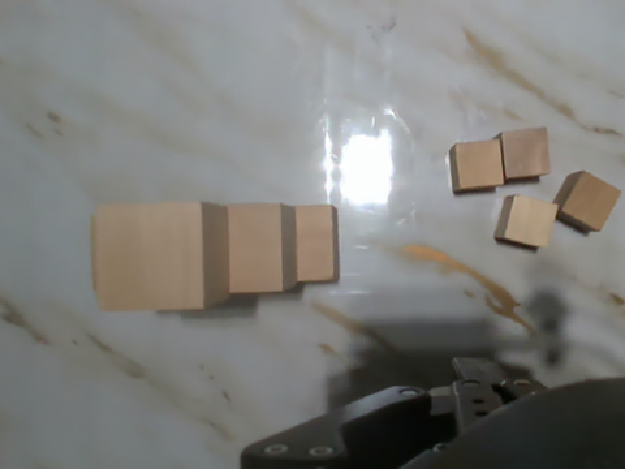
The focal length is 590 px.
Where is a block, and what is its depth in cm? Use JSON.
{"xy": [159, 241], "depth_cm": 26.9}
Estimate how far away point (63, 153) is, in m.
0.411
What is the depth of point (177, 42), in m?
0.412
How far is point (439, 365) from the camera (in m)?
0.415
